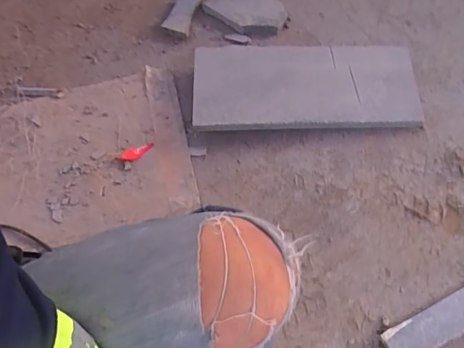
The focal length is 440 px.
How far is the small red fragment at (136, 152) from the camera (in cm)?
84.3
